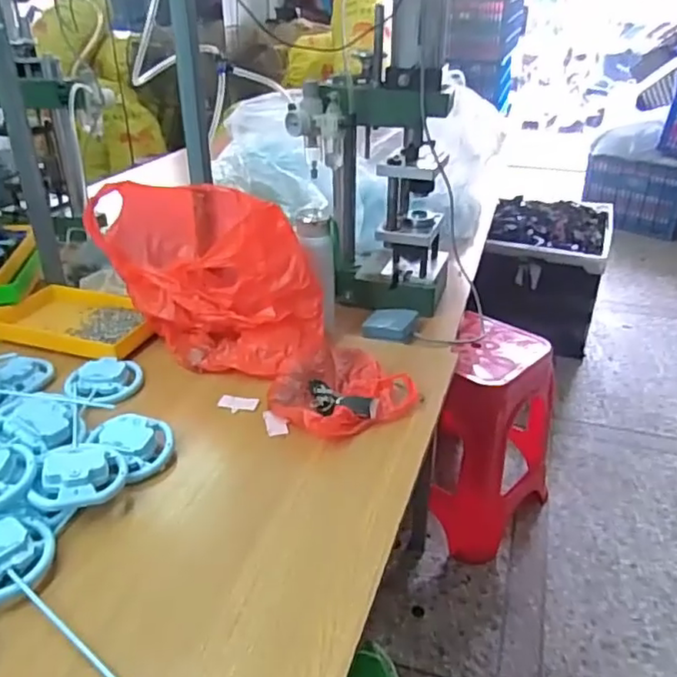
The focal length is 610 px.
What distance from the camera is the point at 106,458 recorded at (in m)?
0.69

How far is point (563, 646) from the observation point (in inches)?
55.65

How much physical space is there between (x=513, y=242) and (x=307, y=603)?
230.2 cm

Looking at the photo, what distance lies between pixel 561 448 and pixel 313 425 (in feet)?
5.12

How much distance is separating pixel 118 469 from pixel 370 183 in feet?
3.18

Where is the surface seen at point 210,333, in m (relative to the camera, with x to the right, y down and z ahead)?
(-0.201, -0.008, 0.956)

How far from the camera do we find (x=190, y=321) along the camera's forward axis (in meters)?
0.96

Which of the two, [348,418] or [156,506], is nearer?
[156,506]

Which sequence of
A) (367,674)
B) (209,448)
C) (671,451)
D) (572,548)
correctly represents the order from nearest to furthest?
(209,448), (367,674), (572,548), (671,451)

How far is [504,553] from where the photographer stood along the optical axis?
1.62m

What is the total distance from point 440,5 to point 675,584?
1.52 metres

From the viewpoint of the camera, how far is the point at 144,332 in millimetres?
975

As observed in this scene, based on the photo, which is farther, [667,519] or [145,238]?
[667,519]

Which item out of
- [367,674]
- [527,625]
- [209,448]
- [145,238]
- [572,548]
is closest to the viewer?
[209,448]

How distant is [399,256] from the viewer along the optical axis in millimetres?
1227

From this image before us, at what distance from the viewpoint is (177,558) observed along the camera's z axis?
0.62m

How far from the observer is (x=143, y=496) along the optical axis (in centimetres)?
69.1

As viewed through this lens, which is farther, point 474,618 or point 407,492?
point 474,618

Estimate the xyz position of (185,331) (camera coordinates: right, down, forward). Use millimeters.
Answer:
(-248, -12, 982)

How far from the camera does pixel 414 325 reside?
107.2cm

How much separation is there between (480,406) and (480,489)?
0.701 feet

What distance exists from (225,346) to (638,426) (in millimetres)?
1843

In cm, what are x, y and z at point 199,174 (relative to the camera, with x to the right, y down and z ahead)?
(-20.9, -24.8, 91.7)
